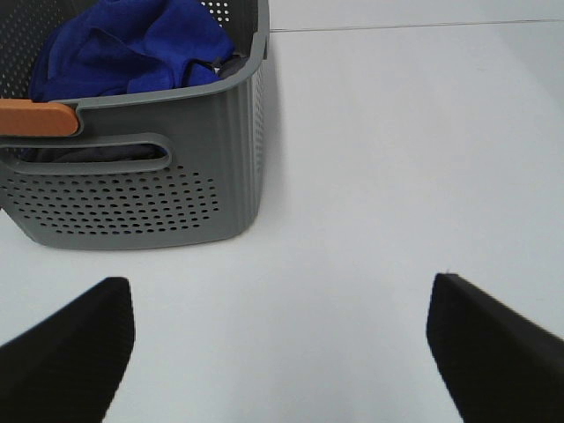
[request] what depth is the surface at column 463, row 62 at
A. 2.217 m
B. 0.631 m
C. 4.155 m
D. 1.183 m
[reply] B. 0.631 m
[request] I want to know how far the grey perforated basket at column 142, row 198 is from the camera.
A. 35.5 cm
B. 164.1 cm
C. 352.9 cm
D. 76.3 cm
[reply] A. 35.5 cm
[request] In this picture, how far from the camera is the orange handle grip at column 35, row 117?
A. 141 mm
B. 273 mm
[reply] B. 273 mm
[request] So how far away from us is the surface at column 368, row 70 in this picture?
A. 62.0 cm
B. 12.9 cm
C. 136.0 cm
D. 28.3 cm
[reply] A. 62.0 cm
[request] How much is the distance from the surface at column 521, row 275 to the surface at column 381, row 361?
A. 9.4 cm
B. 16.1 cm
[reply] B. 16.1 cm
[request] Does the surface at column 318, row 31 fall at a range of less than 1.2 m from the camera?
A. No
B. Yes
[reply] B. Yes
